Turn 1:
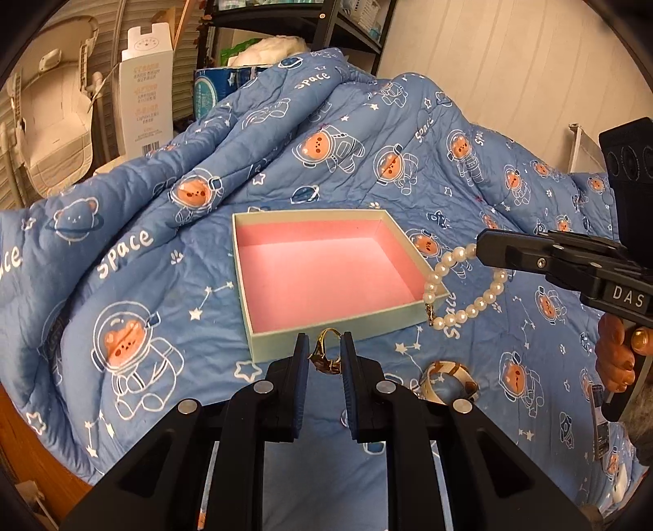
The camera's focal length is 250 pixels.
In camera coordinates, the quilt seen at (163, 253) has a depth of 23.3 cm.
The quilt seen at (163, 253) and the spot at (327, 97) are 39.1 cm apart.
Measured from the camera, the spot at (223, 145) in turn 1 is 30.0 cm away.
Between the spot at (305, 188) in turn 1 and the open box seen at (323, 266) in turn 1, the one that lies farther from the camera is the spot at (305, 188) in turn 1.
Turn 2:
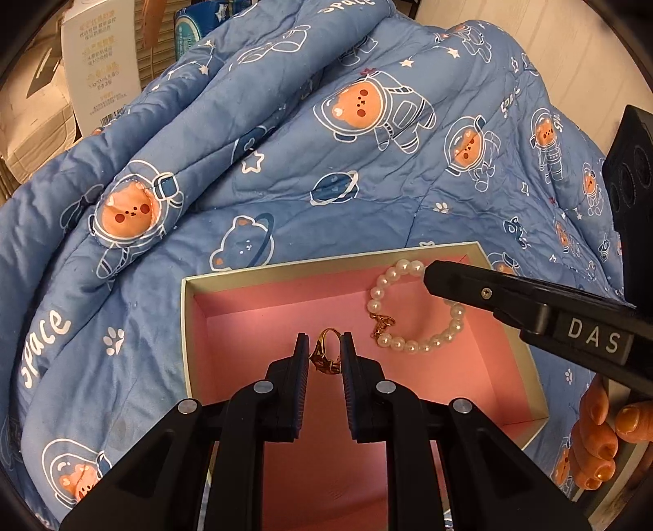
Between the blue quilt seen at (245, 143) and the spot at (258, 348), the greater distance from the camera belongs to the blue quilt seen at (245, 143).
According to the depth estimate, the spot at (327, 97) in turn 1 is 38.5 cm from the camera.
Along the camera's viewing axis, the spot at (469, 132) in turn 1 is 44.7 cm out.
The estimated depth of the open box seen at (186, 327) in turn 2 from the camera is 9.8 cm.
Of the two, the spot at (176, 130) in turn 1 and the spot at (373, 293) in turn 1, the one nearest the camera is the spot at (373, 293) in turn 1.
